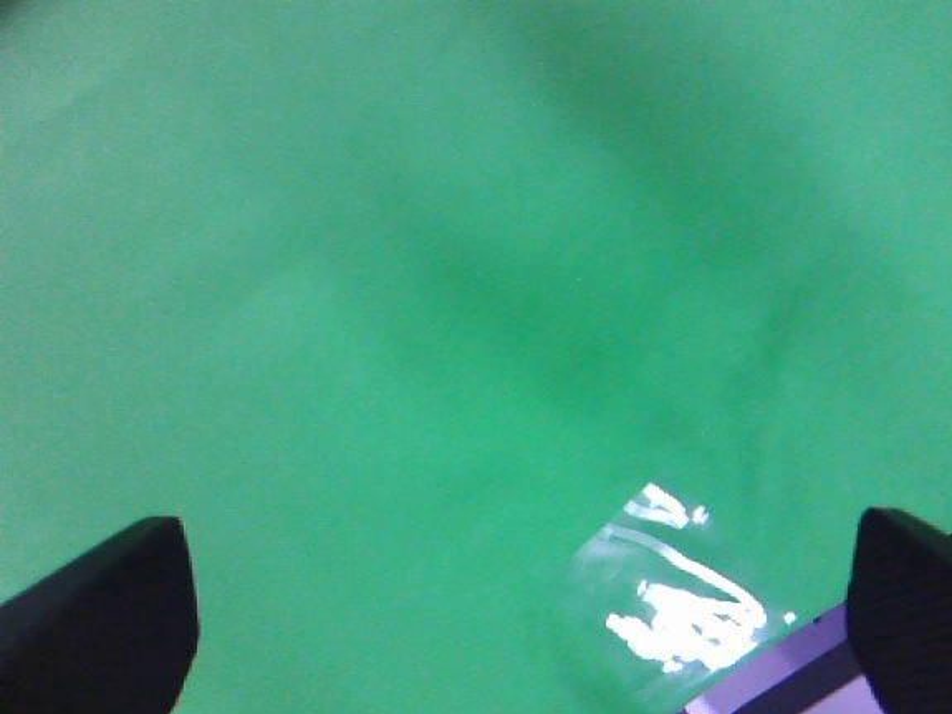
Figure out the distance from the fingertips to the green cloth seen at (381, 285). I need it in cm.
18 cm
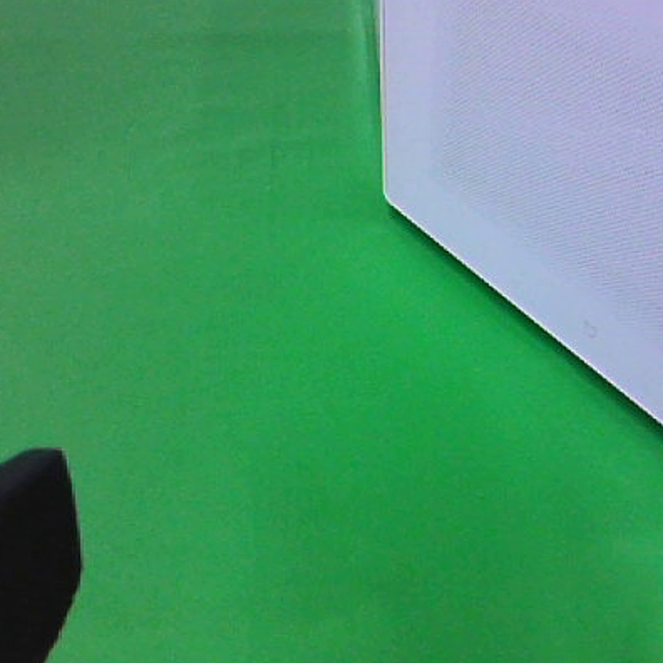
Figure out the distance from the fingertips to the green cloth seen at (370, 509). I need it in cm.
31 cm
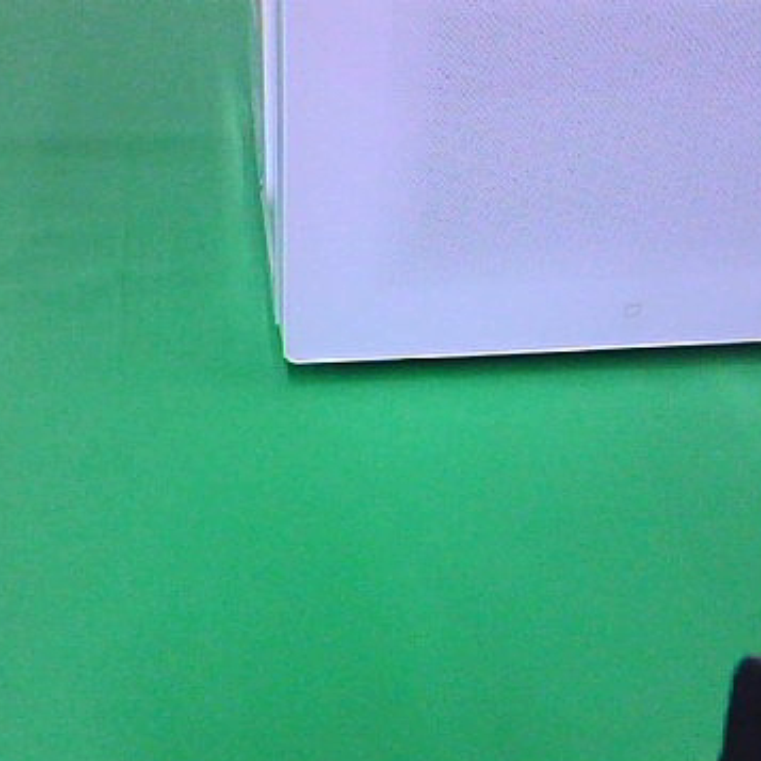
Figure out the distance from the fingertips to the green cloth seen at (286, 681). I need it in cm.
32 cm
